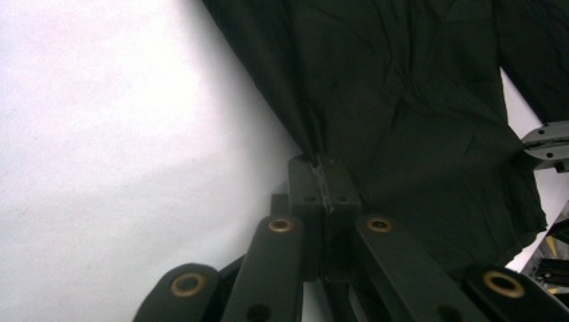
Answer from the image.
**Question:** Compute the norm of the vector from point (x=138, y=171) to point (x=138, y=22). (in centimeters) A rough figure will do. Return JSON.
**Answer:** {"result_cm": 6}

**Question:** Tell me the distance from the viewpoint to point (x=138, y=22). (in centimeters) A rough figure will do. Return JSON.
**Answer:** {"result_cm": 12}

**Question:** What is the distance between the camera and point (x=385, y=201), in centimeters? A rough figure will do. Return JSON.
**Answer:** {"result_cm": 16}

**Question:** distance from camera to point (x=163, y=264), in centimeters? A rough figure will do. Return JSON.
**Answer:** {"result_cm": 10}

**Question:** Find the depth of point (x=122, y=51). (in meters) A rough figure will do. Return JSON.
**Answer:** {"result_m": 0.11}

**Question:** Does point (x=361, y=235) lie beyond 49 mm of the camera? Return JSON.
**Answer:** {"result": true}

